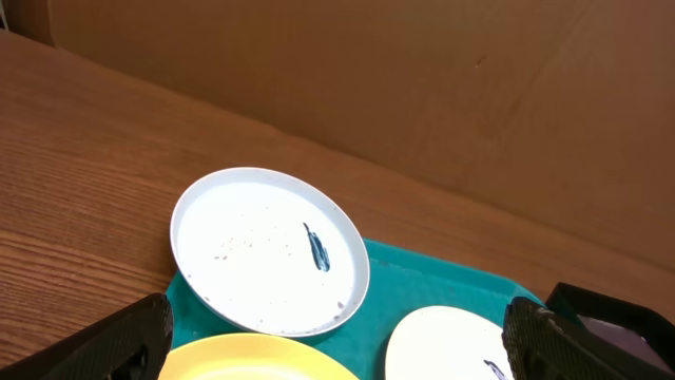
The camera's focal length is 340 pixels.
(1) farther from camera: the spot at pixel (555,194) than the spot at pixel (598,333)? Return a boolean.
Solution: True
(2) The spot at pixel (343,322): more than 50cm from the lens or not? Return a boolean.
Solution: False
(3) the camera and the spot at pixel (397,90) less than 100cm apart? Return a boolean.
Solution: True
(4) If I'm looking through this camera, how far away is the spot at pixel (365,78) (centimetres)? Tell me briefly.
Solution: Estimated at 55.2cm.
